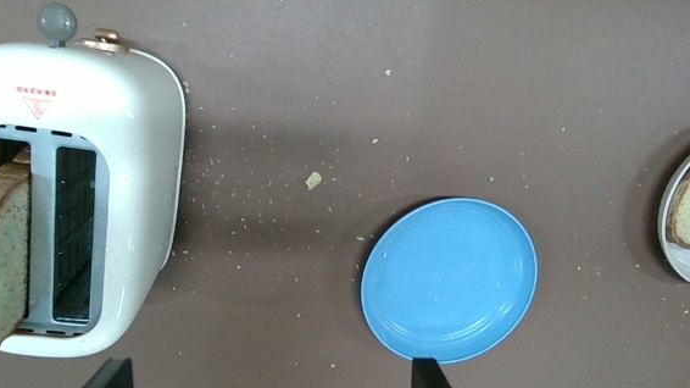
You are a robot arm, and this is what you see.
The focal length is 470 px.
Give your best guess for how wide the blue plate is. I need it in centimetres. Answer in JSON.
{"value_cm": 19.5}

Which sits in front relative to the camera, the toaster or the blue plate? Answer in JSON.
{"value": "toaster"}

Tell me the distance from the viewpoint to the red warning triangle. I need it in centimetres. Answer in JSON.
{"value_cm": 29.4}

